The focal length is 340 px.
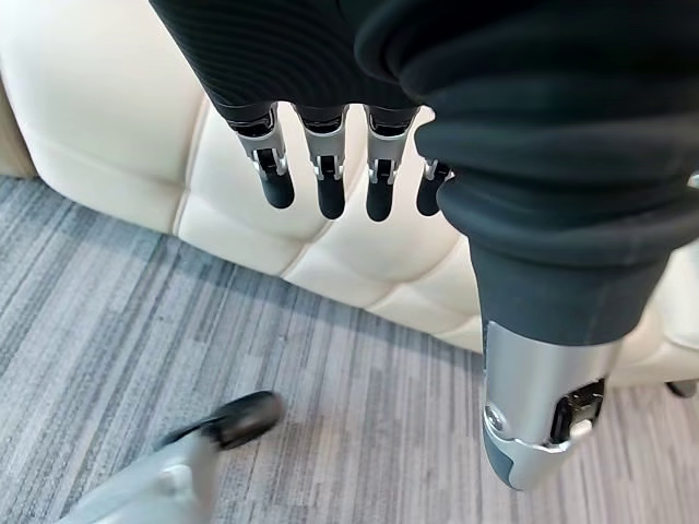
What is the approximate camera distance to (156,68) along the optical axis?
13.31 inches

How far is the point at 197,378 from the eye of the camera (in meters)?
0.59

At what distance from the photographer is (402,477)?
728 millimetres

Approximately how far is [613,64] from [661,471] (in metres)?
1.84

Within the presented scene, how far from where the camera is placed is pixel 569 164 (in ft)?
0.16

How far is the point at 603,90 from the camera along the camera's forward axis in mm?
43

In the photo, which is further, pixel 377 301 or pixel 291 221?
pixel 377 301

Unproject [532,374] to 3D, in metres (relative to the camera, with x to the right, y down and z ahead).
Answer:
(0.036, 0.019, 0.069)

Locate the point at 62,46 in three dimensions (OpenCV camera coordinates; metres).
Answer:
(-0.271, -0.219, 0.313)

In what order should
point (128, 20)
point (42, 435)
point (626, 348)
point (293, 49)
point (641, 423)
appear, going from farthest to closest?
point (641, 423) > point (626, 348) > point (42, 435) > point (128, 20) > point (293, 49)

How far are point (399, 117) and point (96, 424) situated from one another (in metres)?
0.61

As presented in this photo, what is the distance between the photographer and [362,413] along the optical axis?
2.385 feet

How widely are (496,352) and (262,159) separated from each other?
0.11 m

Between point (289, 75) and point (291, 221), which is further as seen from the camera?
point (291, 221)

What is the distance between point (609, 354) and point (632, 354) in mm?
868

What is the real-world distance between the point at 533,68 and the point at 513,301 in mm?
38

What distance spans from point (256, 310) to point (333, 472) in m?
0.34

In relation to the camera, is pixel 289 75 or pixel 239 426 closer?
pixel 289 75

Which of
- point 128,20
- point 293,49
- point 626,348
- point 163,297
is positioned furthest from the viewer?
point 626,348

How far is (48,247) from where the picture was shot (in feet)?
1.78

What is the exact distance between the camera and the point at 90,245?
22.48 inches

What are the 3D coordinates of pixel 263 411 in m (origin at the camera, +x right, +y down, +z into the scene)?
(-0.157, 0.219, 0.583)

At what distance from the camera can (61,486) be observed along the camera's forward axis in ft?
1.51
